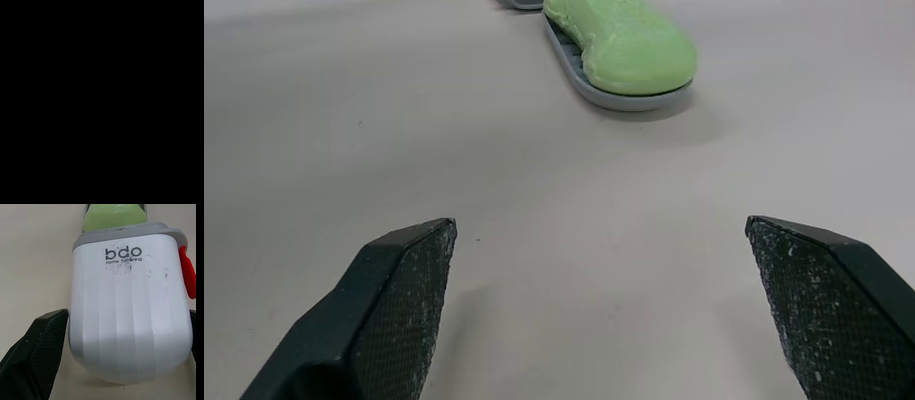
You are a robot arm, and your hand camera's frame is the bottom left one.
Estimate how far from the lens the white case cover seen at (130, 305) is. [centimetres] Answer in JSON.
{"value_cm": 7.6}
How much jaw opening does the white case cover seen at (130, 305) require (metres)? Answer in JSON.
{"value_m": 0.057}
